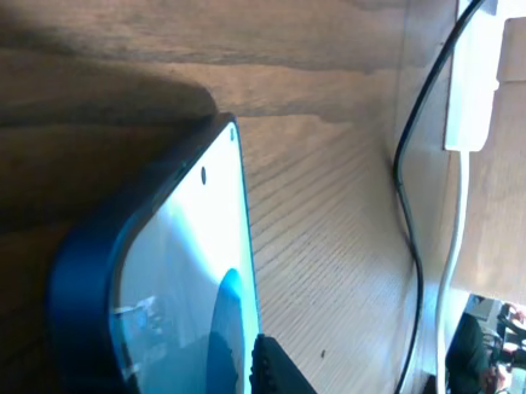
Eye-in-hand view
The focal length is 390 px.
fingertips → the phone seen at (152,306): 1.6 inches
